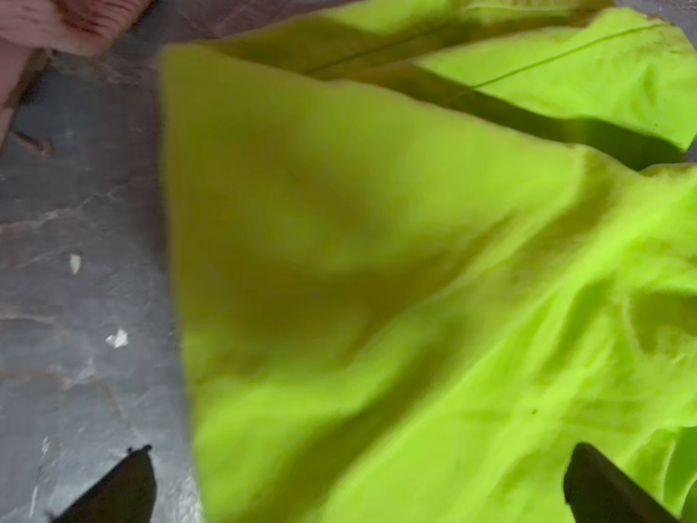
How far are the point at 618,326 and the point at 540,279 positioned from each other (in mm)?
57

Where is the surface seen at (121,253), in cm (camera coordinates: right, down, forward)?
(-8.2, -0.3, 15.4)

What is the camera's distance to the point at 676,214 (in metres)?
0.182

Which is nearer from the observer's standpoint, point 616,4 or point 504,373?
point 504,373

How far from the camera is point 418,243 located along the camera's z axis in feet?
0.488

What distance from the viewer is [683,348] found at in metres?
0.180

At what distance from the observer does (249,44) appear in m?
0.158

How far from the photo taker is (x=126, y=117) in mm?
150

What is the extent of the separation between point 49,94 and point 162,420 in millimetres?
116

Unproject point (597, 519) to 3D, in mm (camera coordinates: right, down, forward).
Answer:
(50, 48, 85)

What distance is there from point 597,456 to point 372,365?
0.076m

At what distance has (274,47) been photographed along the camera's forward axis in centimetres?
16.1

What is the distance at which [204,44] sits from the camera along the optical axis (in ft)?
0.507

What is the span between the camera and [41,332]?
0.489 feet

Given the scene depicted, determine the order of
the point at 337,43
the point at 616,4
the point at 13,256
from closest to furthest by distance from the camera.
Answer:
1. the point at 13,256
2. the point at 337,43
3. the point at 616,4

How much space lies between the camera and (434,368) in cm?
15.1

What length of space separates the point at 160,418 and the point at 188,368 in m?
0.030

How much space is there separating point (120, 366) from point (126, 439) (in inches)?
1.00

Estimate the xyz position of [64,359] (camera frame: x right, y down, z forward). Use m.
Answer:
(-0.099, 0.031, 0.152)

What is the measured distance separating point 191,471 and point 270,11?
0.172 m

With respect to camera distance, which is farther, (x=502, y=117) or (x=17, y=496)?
(x=502, y=117)

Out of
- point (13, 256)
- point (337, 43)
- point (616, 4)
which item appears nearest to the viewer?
point (13, 256)

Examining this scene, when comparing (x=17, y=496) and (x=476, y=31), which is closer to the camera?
(x=17, y=496)
